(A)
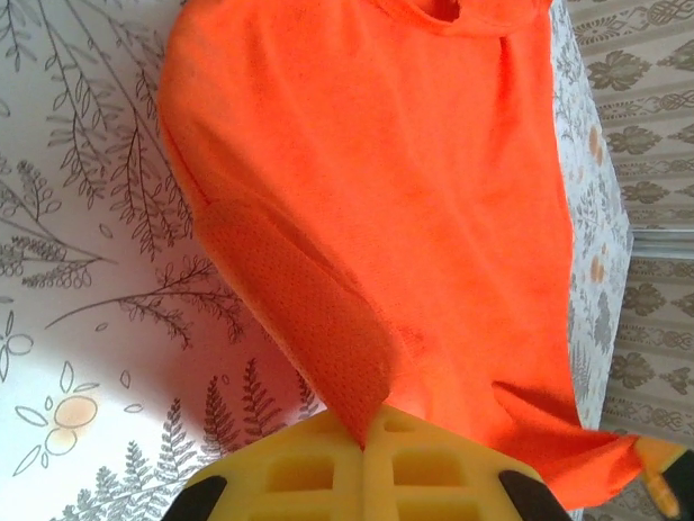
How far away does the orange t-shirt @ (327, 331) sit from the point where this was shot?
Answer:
9.4 centimetres
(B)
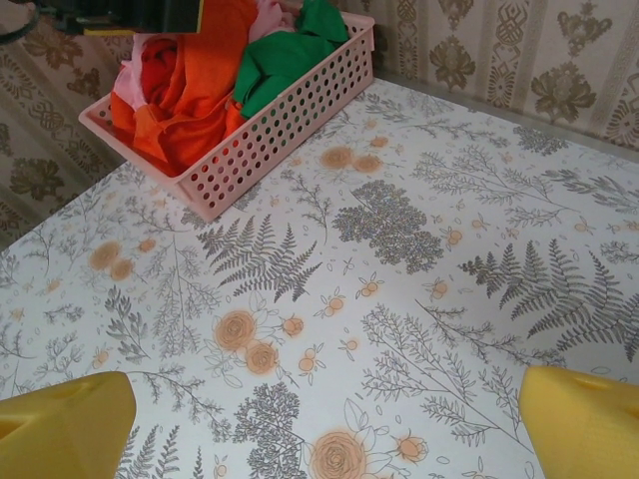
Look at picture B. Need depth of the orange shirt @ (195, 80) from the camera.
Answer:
42.5 centimetres
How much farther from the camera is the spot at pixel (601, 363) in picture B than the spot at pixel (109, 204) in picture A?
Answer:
13.0 centimetres
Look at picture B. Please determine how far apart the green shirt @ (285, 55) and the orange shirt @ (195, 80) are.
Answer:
10.7 centimetres
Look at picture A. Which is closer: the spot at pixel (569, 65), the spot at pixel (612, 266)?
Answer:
the spot at pixel (569, 65)
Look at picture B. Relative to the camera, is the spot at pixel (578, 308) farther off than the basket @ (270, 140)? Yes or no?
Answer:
no
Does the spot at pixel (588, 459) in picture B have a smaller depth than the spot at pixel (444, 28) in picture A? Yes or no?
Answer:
yes
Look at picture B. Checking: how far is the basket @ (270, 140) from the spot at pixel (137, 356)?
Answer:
27.2 centimetres
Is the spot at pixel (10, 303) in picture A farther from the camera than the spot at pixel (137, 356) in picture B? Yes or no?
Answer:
no
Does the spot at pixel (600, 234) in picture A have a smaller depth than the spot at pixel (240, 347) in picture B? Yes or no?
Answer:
no
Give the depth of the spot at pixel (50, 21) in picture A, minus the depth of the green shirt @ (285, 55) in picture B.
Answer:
-31.3 centimetres
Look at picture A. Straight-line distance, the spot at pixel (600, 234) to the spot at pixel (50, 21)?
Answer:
68.5 centimetres
